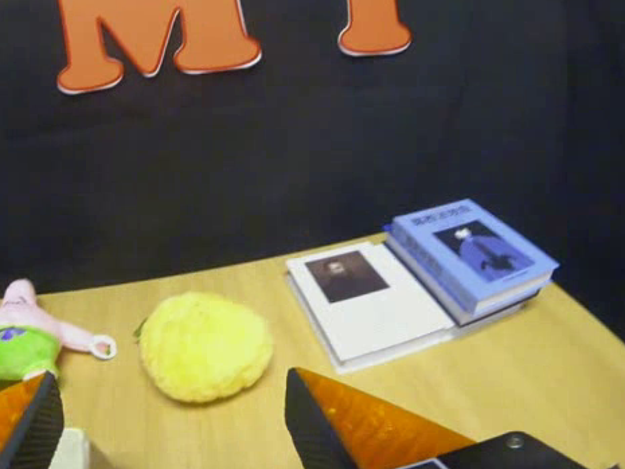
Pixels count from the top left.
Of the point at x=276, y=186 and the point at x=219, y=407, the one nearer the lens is the point at x=219, y=407.
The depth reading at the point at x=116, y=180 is twenty-eight inches.
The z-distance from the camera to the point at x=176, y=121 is twenty-seven inches.
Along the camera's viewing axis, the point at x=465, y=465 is three inches out.
